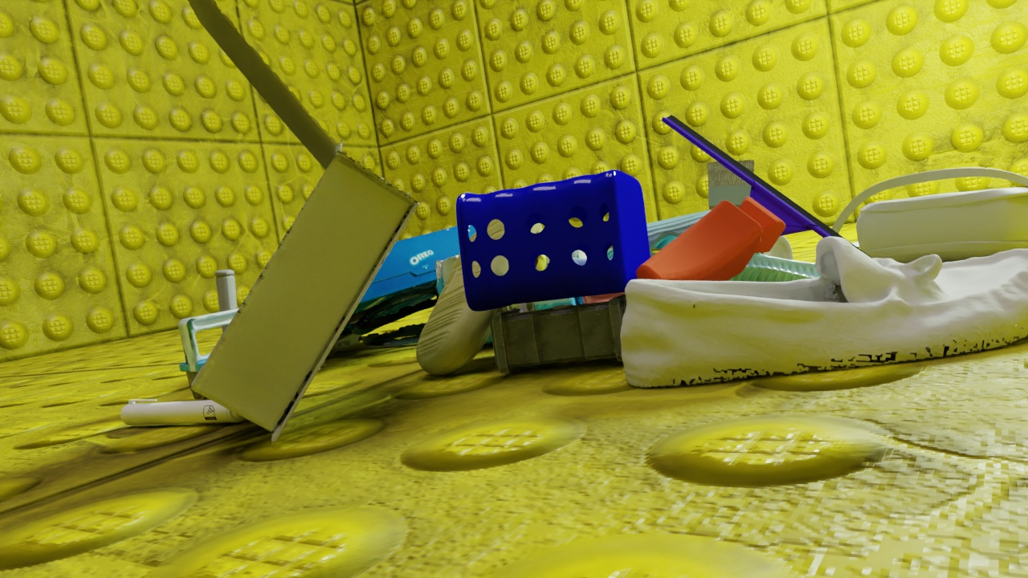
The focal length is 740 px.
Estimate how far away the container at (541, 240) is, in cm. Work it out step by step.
Endpoints: (460, 252), (647, 226)
Real size: about 13.4 cm
Size in the image = sqrt((647 - 460)^2 + (252 - 226)^2) = 189 px
Depth = focal length * real size / size in the image = 740 * 13.4 / 189 = 52.5 cm
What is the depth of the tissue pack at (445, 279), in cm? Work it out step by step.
Endpoints: (446, 258), (579, 304)
Real size: about 13.9 cm
Size in the image = sqrt((579 - 446)^2 + (304 - 258)^2) = 141 px
Depth = focal length * real size / size in the image = 740 * 13.9 / 141 = 73.0 cm
